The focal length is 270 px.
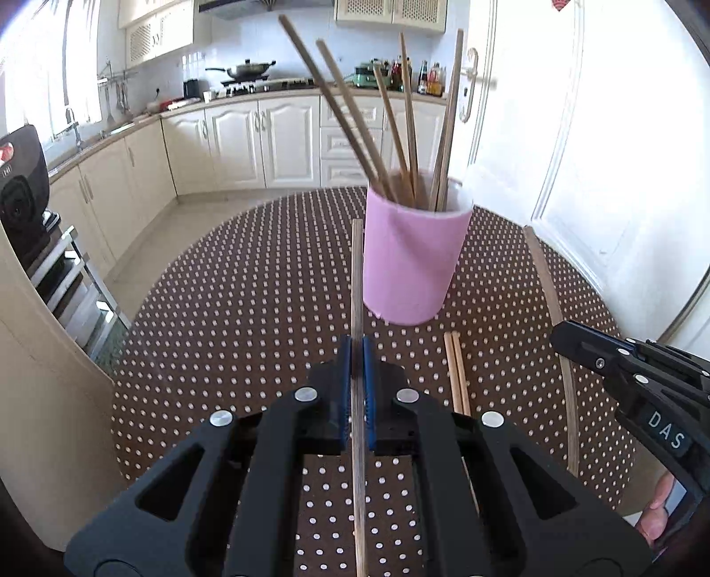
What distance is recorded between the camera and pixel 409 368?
0.179m

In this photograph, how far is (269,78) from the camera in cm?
146.1

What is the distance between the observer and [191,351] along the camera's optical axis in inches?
6.86

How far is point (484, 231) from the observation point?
0.319 metres

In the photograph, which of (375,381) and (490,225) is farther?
(490,225)

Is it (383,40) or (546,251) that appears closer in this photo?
(546,251)

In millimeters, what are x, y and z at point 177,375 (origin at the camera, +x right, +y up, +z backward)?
(-130, -72, -157)

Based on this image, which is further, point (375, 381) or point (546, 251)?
point (546, 251)

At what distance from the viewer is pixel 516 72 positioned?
1.232ft

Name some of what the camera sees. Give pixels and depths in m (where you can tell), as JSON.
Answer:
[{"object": "pink cylindrical holder", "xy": [411, 262], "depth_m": 0.163}, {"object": "thin wooden chopstick", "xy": [356, 275]}]

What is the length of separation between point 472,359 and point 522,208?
16.28 inches

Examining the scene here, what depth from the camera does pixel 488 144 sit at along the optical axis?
1.780ft

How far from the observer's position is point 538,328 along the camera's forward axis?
0.683 ft

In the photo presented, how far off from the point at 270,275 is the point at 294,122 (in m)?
1.419

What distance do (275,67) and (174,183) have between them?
3.468ft

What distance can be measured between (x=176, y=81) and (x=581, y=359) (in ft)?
8.005

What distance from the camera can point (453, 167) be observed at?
0.715 metres

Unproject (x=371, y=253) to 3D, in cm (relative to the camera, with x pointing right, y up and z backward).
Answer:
(0.9, 1.3, -17.7)
